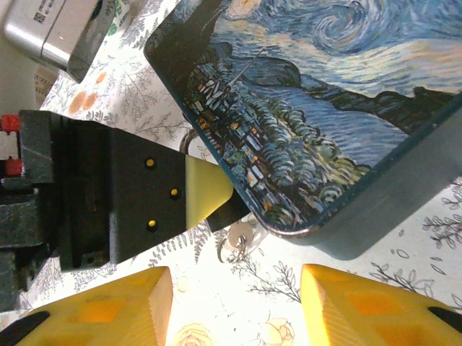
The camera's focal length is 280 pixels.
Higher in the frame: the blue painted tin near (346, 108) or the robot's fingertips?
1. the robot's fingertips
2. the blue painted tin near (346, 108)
2
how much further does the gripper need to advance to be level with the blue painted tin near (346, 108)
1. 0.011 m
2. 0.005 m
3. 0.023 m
3
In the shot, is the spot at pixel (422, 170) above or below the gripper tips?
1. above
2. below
1
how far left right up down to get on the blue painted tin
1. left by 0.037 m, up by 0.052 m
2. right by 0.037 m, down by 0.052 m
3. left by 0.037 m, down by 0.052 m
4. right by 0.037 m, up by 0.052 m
4
